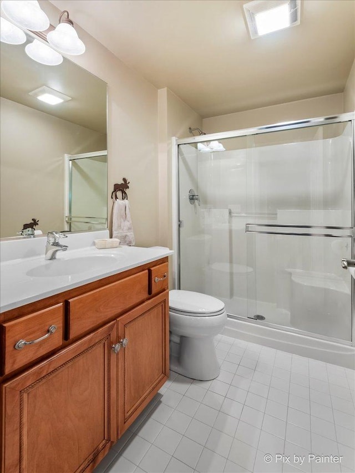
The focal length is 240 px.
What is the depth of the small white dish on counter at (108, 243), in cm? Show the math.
Edges: (94, 244), (120, 242)
True span ≈ 16.9 cm
Span in the image = √((120 − 94)² + (244 − 242)²) = 26 px
Distance = focal length × true span ÷ span in the image = 240 × 16.9 ÷ 26 = 156.0 cm
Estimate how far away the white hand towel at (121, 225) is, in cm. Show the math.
Edges: (123, 199), (123, 245)
True span ≈ 34.0 cm
Span in the image = 245 − 199 = 46 px
Distance = focal length × true span ÷ span in the image = 240 × 34.0 ÷ 46 = 177.4 cm
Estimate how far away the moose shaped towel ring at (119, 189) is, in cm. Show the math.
Edges: (123, 177), (122, 200)
True span ≈ 17.0 cm
Span in the image = √((123 − 122)² + (200 − 177)²) = 23 px
Distance = focal length × true span ÷ span in the image = 240 × 17.0 ÷ 23 = 177.4 cm
